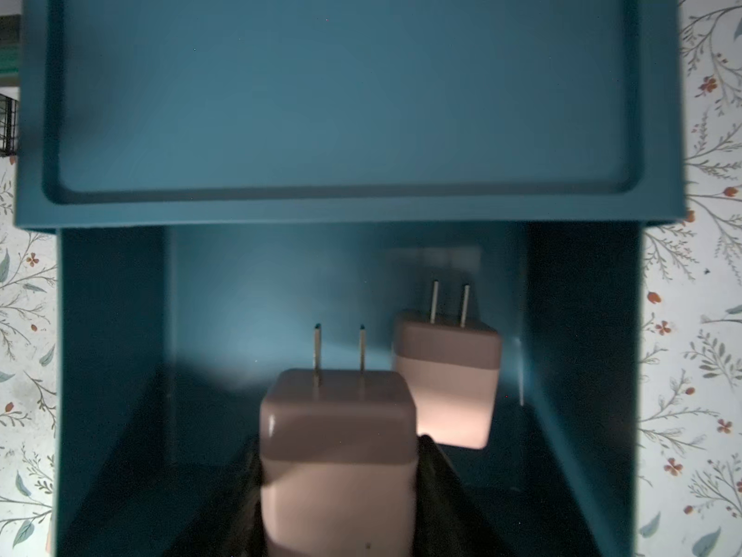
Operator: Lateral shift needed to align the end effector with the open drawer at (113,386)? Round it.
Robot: 4in to the left
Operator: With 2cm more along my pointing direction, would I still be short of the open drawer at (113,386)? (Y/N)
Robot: Y
